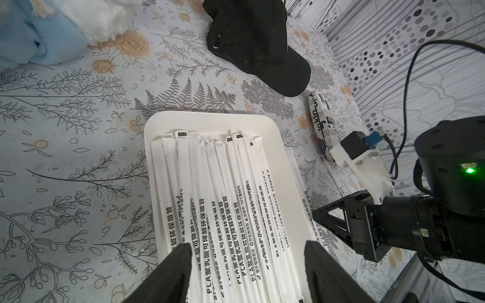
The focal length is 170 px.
Forward distance along the gripper's axis, fingertips to the storage box at pixel [210, 118]? Tell me briefly.
I'd say 6.1 in.
From the wrist cam's point of view, where is the storage box at pixel [210, 118] relative to the gripper's aim, horizontally and vertically? Tell me briefly.
1.8 in to the left and 1.0 in up.
